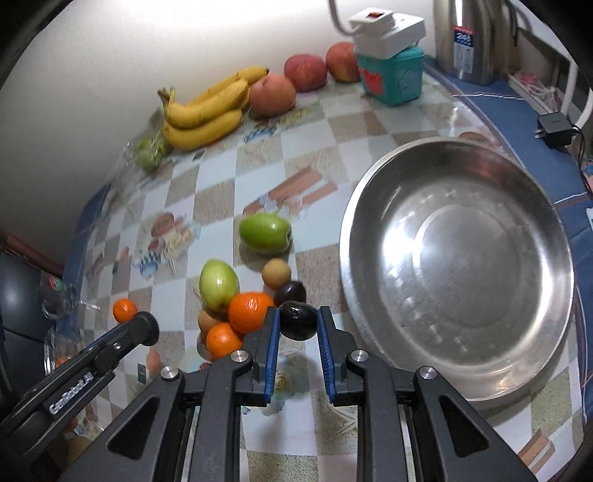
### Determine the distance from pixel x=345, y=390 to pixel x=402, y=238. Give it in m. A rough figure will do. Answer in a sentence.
The distance from pixel x=345, y=390 to pixel x=402, y=238 is 0.15 metres.

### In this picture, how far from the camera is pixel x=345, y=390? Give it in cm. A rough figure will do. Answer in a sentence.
The distance between the lens and pixel x=345, y=390 is 7 centimetres.

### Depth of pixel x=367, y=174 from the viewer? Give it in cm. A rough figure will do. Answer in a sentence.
Pixel x=367, y=174 is at a depth of 18 centimetres.

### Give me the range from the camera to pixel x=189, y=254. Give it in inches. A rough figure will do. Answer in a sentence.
The camera is separated from pixel x=189, y=254 by 10 inches.

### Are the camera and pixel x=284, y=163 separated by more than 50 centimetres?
no

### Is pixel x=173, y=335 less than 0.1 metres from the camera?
no

